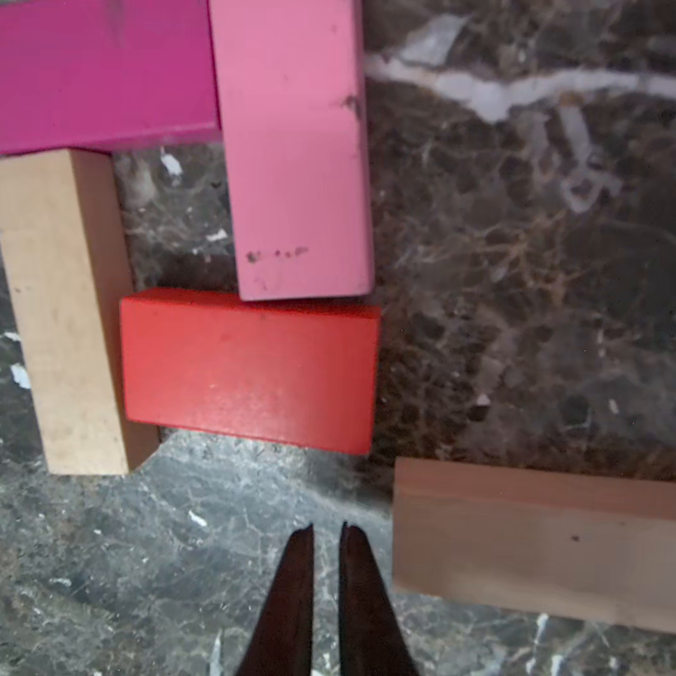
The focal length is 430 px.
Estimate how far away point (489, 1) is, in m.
0.088
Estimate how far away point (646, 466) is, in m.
0.099
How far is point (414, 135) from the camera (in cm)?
9.6
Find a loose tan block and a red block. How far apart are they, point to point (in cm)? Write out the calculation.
Loose tan block: pixel (585, 549), depth ~ 9.1 cm
Red block: pixel (251, 369), depth ~ 9.7 cm
Difference across the image ~ 7.9 cm
Depth difference = 9.7 - 9.1 = 0.6 cm
Straight-line distance = sqrt(difference across the image**2 + depth difference**2) = sqrt(7.9**2 + 0.6**2) = 7.9 cm
